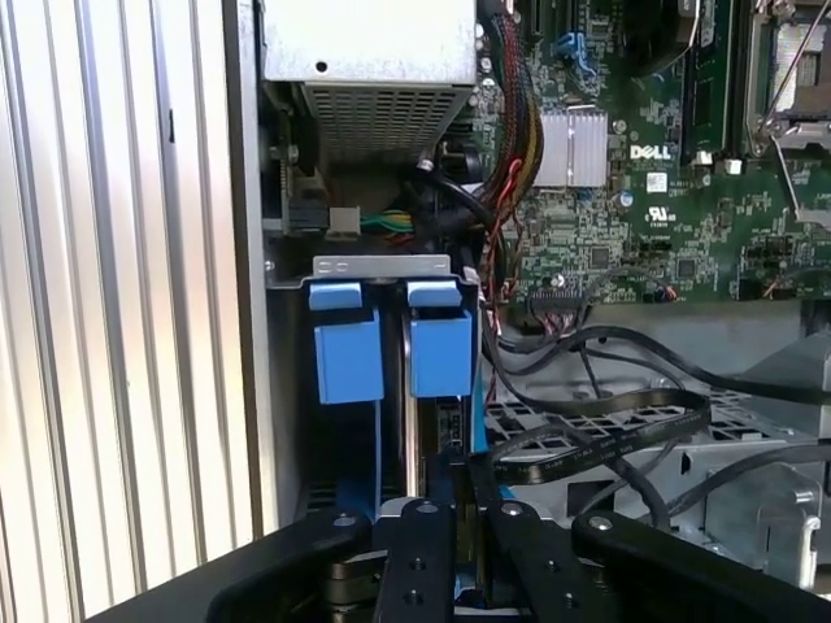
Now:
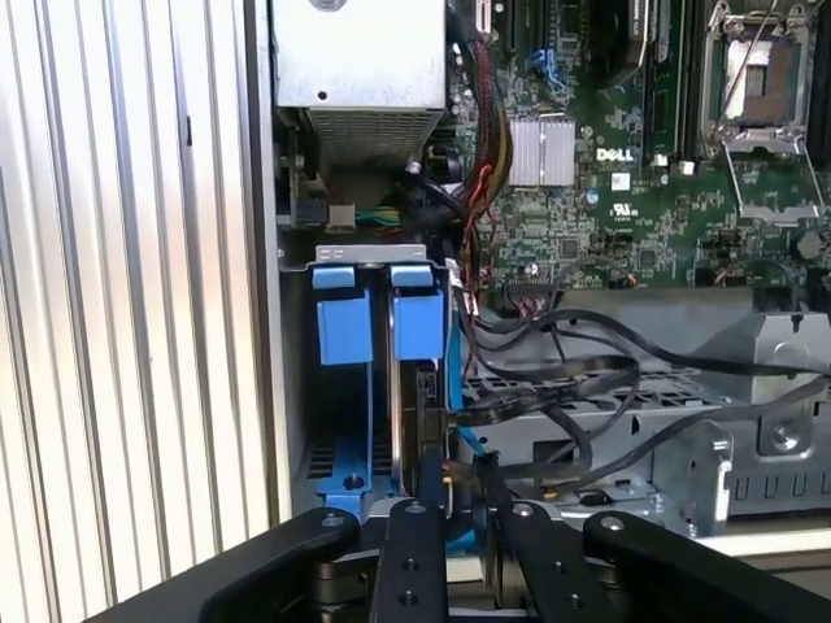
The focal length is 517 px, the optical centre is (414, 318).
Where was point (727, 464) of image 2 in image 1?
[815, 520]
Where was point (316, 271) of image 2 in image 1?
[313, 289]
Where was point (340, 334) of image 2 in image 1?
[343, 365]
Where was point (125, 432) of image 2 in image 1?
[98, 466]
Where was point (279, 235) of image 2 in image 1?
[267, 243]
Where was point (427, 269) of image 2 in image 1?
[453, 285]
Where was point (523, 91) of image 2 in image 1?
[549, 80]
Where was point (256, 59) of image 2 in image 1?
[236, 18]
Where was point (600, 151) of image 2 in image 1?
[634, 148]
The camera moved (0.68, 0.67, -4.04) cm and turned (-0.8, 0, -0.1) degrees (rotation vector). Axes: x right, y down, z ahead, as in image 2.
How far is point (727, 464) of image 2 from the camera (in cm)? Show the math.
Same point in image 1: (815, 520)
Lens distortion: small
Without the rotation = (815, 520) rotated by (0.8, 0, 0.1) degrees = (813, 512)
Disparity in x = 813 − 727 = 86 px
Pixels from centre = 813 − 414 = 399 px
Depth = (focal length × move right − pixels from centre × move ahead) / disparity = (517 × 0.68 − 399 × (-4.04)) / 86 = (351.56 − (-1611.96)) / 86 = 1963.52 / 86 = 22.8 cm
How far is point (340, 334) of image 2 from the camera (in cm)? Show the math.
Same point in image 1: (343, 365)
Lens distortion: small
Without the rotation = (343, 365) rotated by (0.8, 0, 0.1) degrees = (343, 358)
Disparity in y = 358 − 334 = 24 px
Pixels from centre = 358 − 318 = 40 px
Depth = (focal length × move down − pixels from centre × move ahead) / disparity = (517 × 0.67 − 40 × (-4.04)) / 24 = (346.39 − (-161.6)) / 24 = 507.99 / 24 = 21.2 cm
